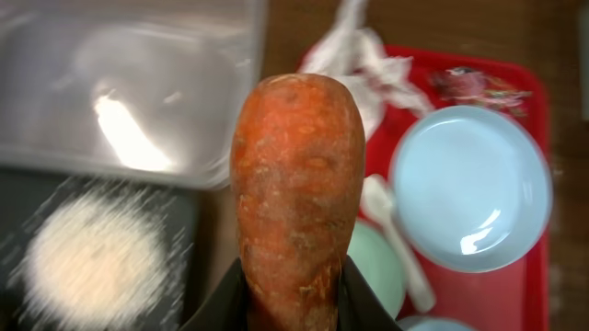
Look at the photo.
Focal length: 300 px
* **pixel (x=491, y=85) depth:** 0.361 metres.
* **distance from camera to pixel (x=452, y=147):** 0.351 metres.
* **pixel (x=491, y=211) distance to camera:** 0.346 metres.
* **depth at pixel (x=459, y=316):** 0.331 metres.
* **pixel (x=78, y=172) observed depth:** 0.320 metres.
* **pixel (x=47, y=39) camera distance:** 0.335 metres.
* **depth to pixel (x=47, y=20):** 0.337 metres.
* **distance from pixel (x=459, y=316) to pixel (x=491, y=211):** 0.126 metres.
